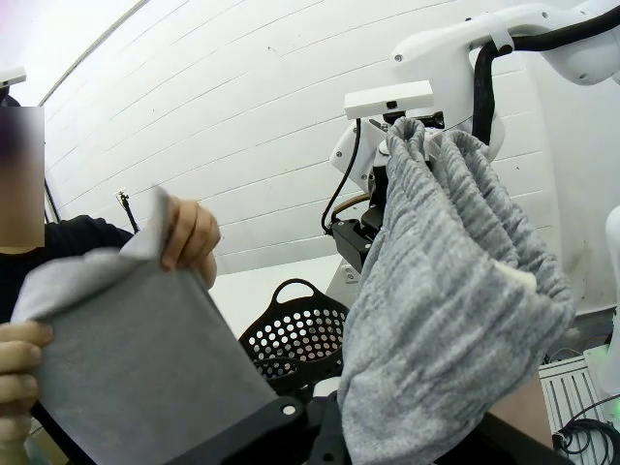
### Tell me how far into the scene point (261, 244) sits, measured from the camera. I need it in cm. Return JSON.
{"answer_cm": 161.4}

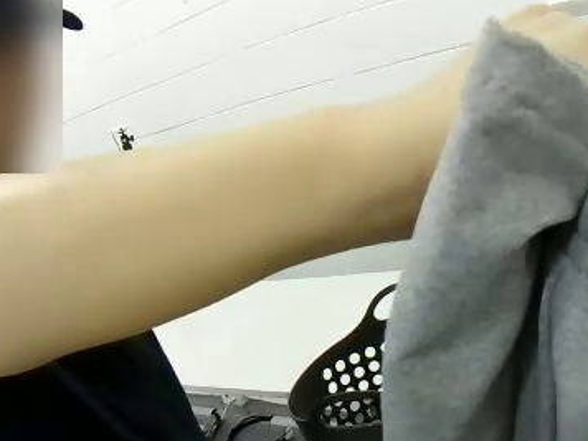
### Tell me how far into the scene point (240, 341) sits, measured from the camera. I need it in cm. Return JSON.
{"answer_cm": 133.3}

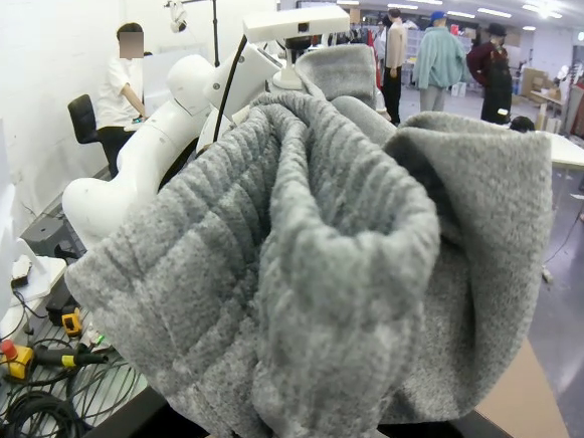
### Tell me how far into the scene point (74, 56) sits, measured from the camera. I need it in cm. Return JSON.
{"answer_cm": 279.2}

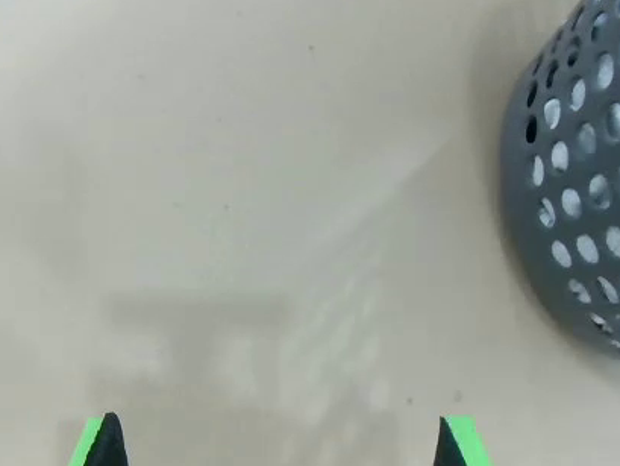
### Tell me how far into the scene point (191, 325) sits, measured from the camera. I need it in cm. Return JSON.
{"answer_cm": 23.1}

